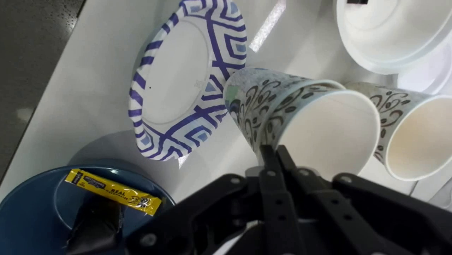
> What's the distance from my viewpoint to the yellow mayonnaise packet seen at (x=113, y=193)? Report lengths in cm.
That's 31 centimetres.
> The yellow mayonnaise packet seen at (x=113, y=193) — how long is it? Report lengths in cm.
Probably 11 centimetres.
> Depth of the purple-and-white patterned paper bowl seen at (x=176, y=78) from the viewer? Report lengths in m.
It's 0.28 metres away.
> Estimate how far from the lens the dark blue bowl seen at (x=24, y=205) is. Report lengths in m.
Approximately 0.26 metres.
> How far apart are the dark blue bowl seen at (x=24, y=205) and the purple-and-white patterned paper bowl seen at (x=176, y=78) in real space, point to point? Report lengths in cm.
Estimated: 20 centimetres.
